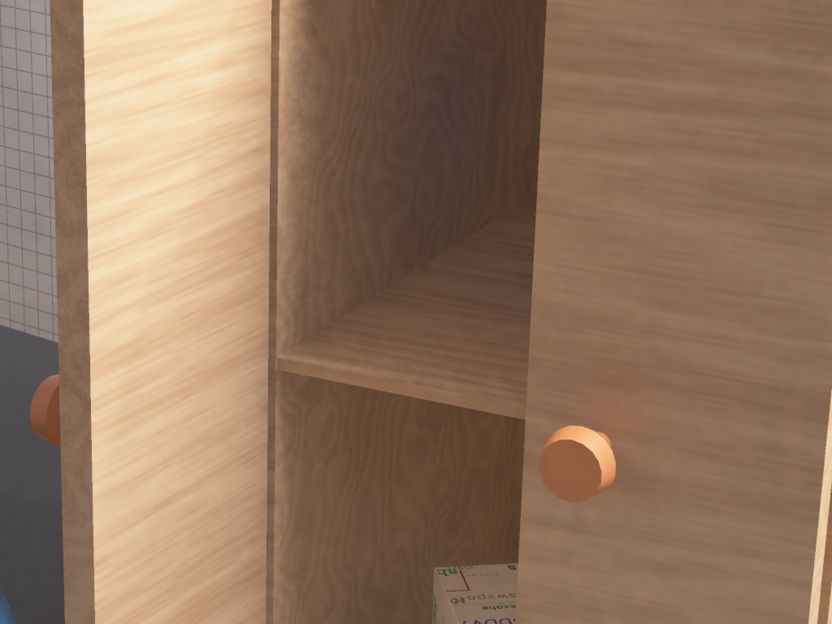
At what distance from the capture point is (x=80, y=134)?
74.2 centimetres

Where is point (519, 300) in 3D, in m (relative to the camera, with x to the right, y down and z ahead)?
(0.045, -0.005, 0.948)

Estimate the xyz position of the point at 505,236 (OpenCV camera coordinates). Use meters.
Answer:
(0.042, -0.036, 1.036)

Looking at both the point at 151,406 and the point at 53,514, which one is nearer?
the point at 151,406

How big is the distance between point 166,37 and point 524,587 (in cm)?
24.7

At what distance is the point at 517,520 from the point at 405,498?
5.96 inches

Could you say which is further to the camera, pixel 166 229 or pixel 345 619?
pixel 345 619

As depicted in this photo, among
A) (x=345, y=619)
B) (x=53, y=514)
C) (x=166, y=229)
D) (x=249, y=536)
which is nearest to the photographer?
(x=166, y=229)

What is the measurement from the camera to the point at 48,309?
167.1 centimetres

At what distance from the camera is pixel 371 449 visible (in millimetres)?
972

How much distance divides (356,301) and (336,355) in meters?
0.060

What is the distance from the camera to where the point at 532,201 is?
109.1 centimetres

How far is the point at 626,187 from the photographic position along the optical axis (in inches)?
30.32

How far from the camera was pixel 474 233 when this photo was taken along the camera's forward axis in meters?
1.038

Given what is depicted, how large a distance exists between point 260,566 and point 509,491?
0.270 m

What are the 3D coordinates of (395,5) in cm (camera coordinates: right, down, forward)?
(-0.9, -12.8, 91.7)

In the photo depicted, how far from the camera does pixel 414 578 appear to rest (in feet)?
3.423

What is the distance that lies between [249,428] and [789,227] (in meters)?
0.240

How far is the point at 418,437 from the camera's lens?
1.018 m

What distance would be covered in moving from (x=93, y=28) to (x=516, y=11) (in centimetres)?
34.6

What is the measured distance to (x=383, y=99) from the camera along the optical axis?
92.2 cm

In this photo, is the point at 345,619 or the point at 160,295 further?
the point at 345,619

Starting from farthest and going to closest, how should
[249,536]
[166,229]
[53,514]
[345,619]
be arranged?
[53,514]
[345,619]
[249,536]
[166,229]
